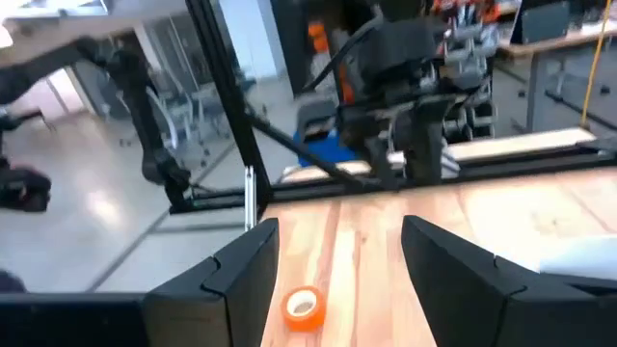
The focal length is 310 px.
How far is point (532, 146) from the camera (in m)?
0.70
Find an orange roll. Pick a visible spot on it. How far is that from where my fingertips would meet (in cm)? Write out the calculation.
Where the fingertips would meet: at (340, 229), depth ≈ 10.9 cm
Orange roll: at (303, 305), depth ≈ 45.1 cm
Ahead = object depth - fingertip depth = 45.1 - 10.9 = 34.2 cm
Right of the fingertips ≈ -2.0 cm
Down from the fingertips ≈ 16.8 cm
Straight-line distance = √(ahead² + right² + down²) = √(34.2² + (-2.0)² + 16.8²) = 38.2 cm
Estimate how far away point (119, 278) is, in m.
2.12
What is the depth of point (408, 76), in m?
0.29
